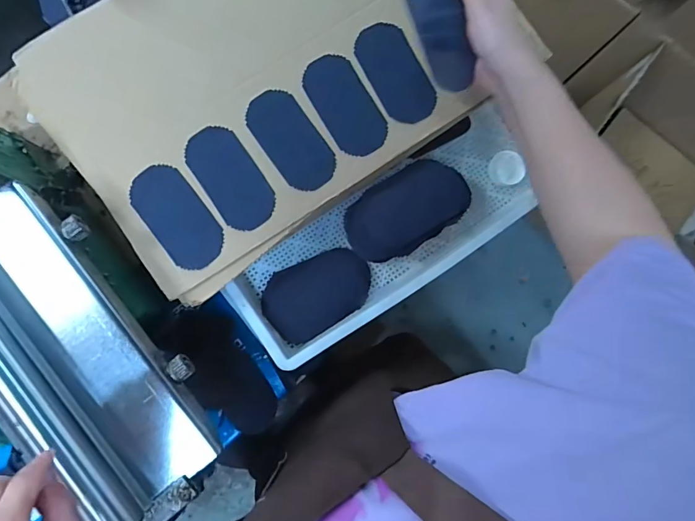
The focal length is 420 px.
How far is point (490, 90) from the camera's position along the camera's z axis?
49.8cm

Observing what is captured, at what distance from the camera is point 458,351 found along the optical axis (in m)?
1.22

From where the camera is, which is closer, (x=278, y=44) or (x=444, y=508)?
(x=444, y=508)

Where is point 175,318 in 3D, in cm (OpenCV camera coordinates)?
(-25.5, 8.6, 61.7)

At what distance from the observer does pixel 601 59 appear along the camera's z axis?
1.16m

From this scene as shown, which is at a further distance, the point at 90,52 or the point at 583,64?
the point at 583,64

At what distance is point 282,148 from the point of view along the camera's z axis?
0.51m

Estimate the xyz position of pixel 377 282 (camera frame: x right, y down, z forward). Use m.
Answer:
(0.040, 0.030, 0.586)

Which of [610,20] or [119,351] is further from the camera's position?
[610,20]

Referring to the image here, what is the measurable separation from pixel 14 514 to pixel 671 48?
54.45 inches

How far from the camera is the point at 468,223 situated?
60.5 cm

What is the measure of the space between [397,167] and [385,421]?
34.5 cm

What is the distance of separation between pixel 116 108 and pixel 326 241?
0.30m

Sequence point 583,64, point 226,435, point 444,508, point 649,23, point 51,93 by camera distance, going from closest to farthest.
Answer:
point 444,508
point 51,93
point 226,435
point 649,23
point 583,64

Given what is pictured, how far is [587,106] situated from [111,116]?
1264 mm

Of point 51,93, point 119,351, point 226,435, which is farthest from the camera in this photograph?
point 226,435

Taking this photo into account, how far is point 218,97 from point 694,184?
1286 mm

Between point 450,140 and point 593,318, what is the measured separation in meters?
0.36

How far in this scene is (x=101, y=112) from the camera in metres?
0.49

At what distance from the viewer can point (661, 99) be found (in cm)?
117.6

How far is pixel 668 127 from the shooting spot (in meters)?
1.21

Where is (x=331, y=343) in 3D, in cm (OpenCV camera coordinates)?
(-2.1, 10.3, 53.0)

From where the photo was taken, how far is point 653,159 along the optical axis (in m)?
1.25
